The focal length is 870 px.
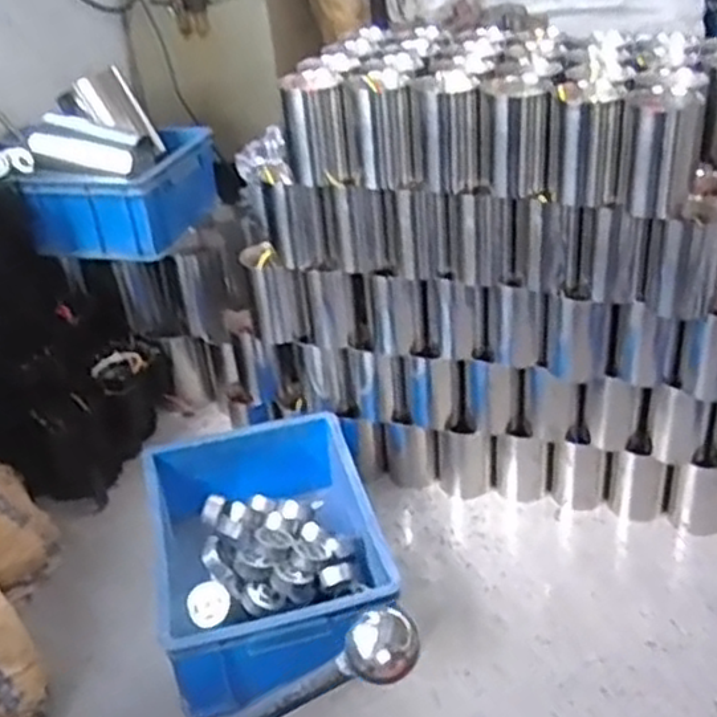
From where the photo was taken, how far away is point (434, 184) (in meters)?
1.168

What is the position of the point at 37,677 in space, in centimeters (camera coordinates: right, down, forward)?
(-39.3, 39.3, 109.4)

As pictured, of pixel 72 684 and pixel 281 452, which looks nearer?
pixel 72 684

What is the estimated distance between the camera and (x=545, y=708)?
105.7 centimetres

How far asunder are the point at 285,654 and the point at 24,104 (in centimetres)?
142.1

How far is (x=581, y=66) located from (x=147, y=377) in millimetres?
902

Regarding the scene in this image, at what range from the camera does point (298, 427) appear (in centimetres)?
140.1

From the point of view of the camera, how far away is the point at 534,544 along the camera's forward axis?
1298 millimetres

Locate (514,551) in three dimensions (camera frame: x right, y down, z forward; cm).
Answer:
(23.5, 29.1, 128.9)

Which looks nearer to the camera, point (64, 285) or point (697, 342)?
point (697, 342)

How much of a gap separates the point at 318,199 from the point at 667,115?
1.579 feet

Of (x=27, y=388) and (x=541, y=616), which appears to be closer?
(x=541, y=616)

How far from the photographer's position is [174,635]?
1049mm

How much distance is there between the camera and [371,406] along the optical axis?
54.45 inches

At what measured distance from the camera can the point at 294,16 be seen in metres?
2.468

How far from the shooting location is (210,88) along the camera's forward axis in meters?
2.456

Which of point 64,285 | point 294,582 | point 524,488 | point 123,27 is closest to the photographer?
point 294,582

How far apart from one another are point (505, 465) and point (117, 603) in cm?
61.4

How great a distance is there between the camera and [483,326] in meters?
1.249

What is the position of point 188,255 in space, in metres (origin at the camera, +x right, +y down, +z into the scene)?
(-0.296, -0.181, 1.564)

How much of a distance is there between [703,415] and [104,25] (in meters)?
1.750

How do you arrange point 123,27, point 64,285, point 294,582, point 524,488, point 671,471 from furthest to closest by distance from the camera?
point 123,27 → point 64,285 → point 524,488 → point 671,471 → point 294,582

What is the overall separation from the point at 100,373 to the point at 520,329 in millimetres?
764
